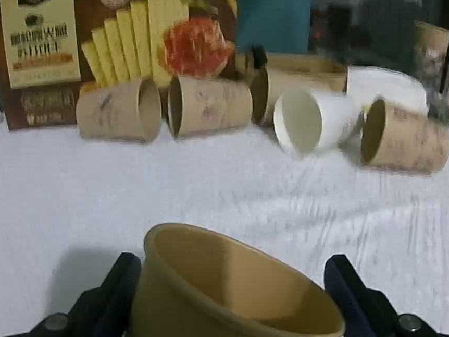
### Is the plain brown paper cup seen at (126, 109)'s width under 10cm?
yes

